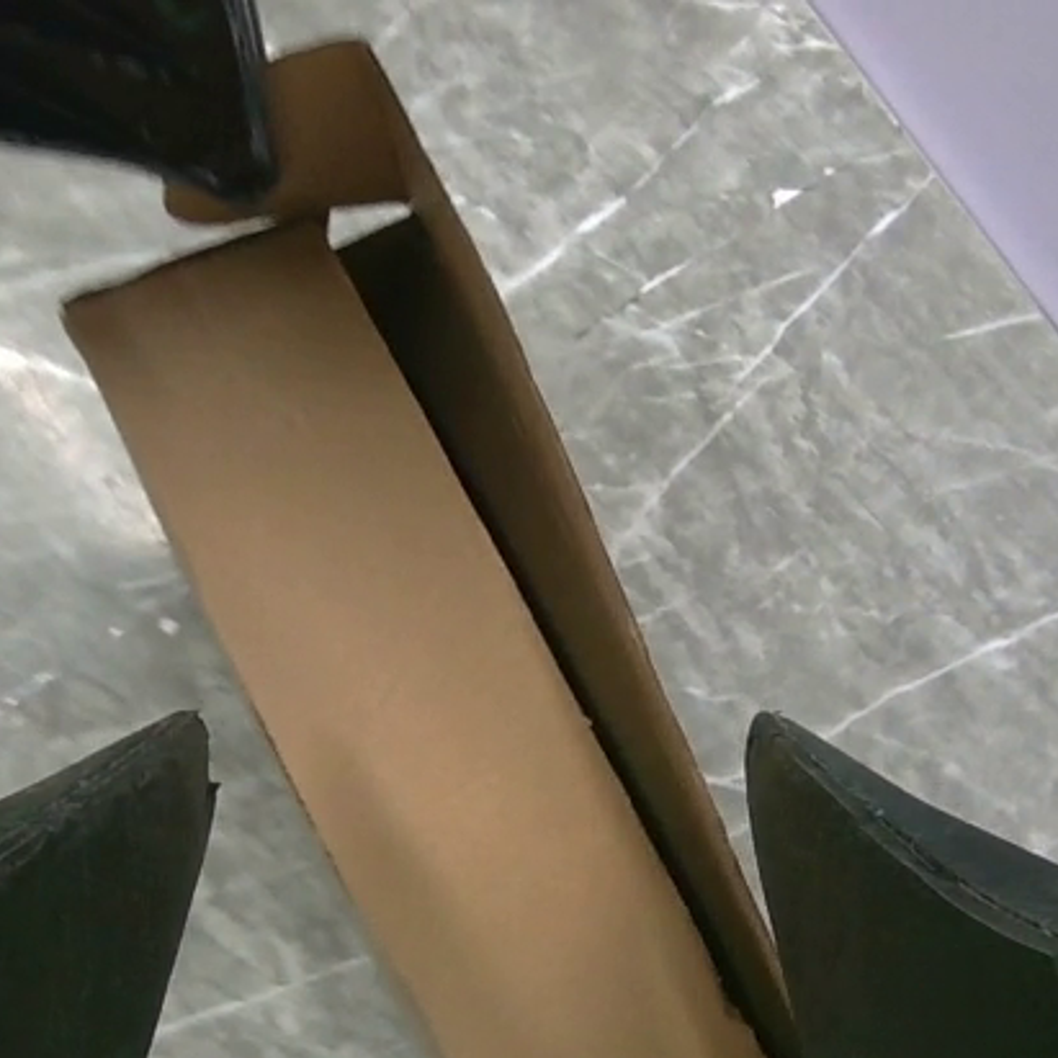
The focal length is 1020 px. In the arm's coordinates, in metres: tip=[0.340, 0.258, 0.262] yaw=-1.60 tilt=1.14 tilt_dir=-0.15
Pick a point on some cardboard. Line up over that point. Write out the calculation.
Cardboard: at (341, 436)
Where the gripper would land: (410, 774)
Gap right in the picture ≈ -0.018 m
Gap up in the picture ≈ 0.070 m
Picture right, in the arm's axes = (cos(yaw), sin(yaw)) = (cos(-1.60), sin(-1.60)) = (-0.029, -1.000)
Picture up, in the arm's axes = (-sin(yaw), cos(yaw)) = (1.000, -0.029)
Move = gap right · picture right + gap up · picture up = -0.018 · (-0.029, -1.000) + 0.070 · (1.000, -0.029) = (0.071, 0.016) m
Goal = tip + move = (0.340, 0.258) + (0.071, 0.016) = (0.411, 0.274) m
Distance to move = √(0.071² + 0.016²) = 0.073 m
Lined up before the move (within 0.02 m)? 0.073 ≥ 0.02, so no
